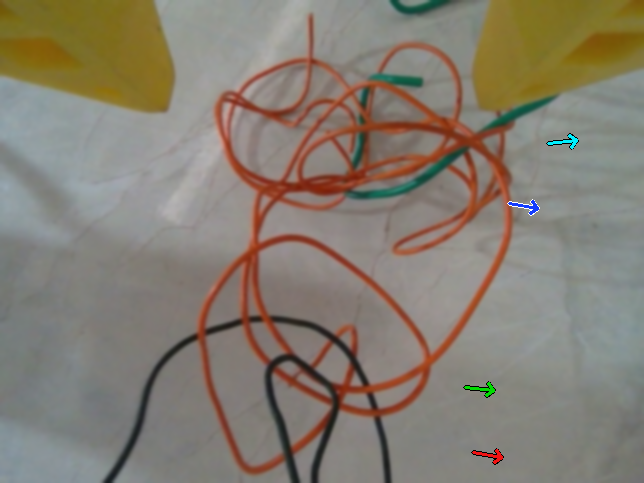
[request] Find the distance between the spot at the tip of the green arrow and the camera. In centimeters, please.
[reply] 16.8cm
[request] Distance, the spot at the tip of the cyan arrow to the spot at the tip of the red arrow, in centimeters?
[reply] 13.8cm
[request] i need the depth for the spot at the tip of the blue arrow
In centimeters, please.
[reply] 16.4cm
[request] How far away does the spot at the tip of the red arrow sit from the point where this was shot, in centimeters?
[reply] 16.9cm
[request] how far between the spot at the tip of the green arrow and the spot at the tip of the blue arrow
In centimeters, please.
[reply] 8.0cm
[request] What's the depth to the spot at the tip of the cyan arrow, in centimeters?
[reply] 16.2cm
